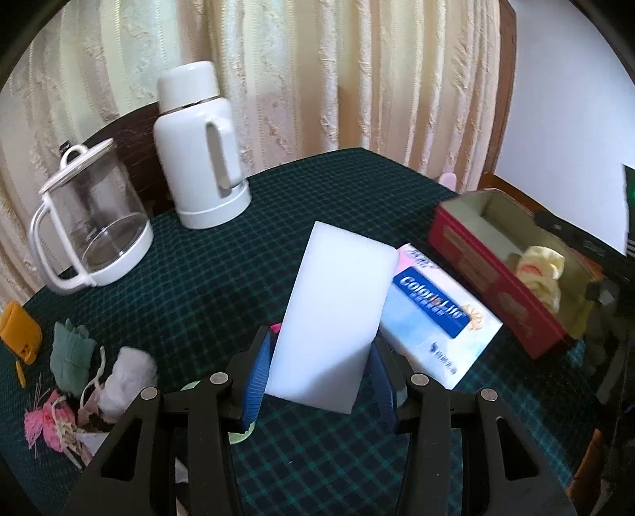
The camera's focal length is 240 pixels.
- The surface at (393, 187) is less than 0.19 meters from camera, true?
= No.
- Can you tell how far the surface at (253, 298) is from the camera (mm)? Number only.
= 250
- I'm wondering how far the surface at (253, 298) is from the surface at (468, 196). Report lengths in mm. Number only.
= 350
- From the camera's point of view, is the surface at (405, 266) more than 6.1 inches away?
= Yes.
